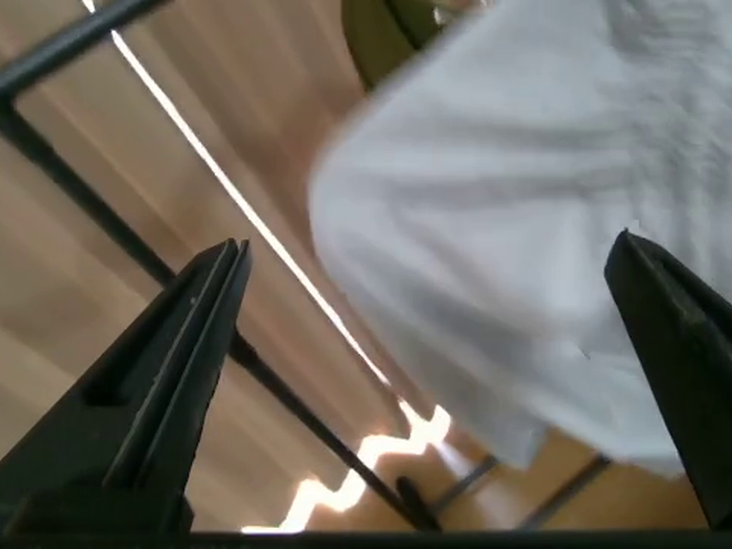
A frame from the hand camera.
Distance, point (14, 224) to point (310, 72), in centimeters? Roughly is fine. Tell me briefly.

From point (14, 224) to point (310, 72) it is 43 cm.

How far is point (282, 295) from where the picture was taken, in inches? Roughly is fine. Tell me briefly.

The depth of point (282, 295) is 33 in.

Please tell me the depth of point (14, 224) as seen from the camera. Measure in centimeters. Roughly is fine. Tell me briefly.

Point (14, 224) is at a depth of 64 cm.

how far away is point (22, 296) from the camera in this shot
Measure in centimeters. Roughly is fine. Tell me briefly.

The estimated depth of point (22, 296) from the camera is 68 cm.

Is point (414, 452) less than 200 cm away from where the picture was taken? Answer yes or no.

yes

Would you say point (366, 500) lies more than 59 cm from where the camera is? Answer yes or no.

yes

